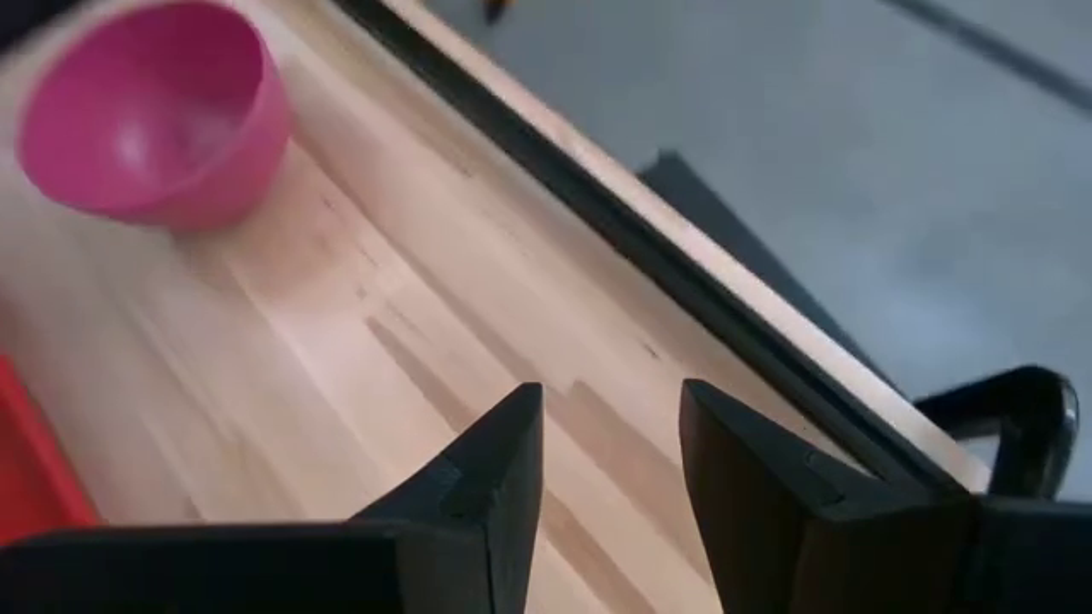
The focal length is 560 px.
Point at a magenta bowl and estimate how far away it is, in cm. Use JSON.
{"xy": [154, 111], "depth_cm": 37.8}
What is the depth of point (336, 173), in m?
0.381
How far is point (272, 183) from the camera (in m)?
0.354
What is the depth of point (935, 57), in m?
1.482
